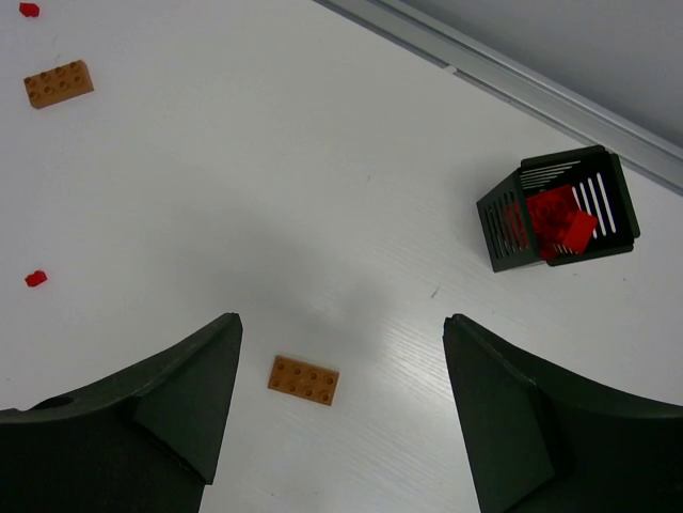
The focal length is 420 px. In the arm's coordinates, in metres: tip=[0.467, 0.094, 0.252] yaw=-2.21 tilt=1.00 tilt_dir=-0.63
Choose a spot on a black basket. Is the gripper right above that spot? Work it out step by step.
Black basket: at (591, 170)
Spot straight below the gripper: (347, 322)
Gap right in the picture: about 0.205 m
Gap up in the picture: about 0.124 m
Picture right, in the arm's axes = (cos(yaw), sin(yaw)) = (cos(-2.21), sin(-2.21)) = (-0.597, -0.803)
Picture up, in the arm's axes = (-sin(yaw), cos(yaw)) = (0.803, -0.597)
Move = gap right * picture right + gap up * picture up = 0.205 * (-0.597, -0.803) + 0.124 * (0.803, -0.597) = (-0.023, -0.239) m
Target = tip + move = (0.467, 0.094) + (-0.023, -0.239) = (0.444, -0.145) m
Distance to move = sqrt((-0.023)^2 + (-0.239)^2) = 0.240 m
Lined up (within 0.02 m)? 0.240 >= 0.02, so no
